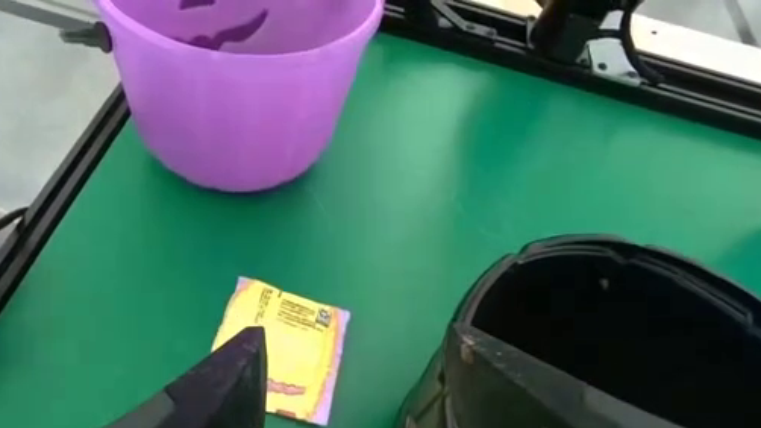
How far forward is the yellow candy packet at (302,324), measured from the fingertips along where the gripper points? 18.6 centimeters
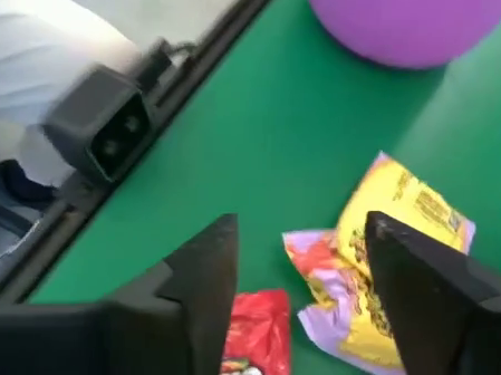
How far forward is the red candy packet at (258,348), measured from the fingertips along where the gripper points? 4.0 centimeters
